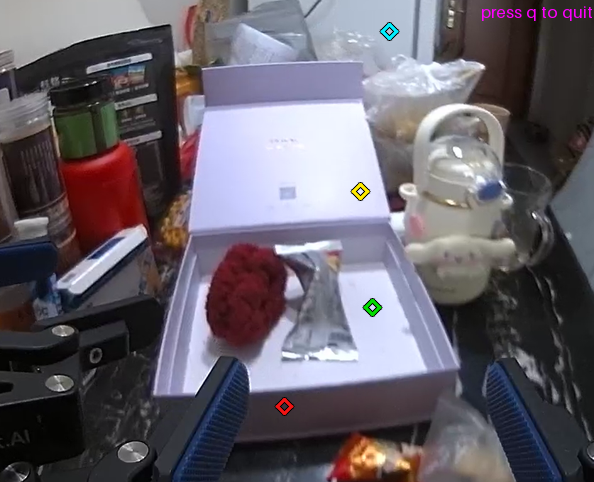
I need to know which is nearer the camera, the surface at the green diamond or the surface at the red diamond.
the surface at the red diamond
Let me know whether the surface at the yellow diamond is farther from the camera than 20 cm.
yes
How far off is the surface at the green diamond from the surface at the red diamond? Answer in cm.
roughly 17 cm
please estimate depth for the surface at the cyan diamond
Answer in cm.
roughly 103 cm
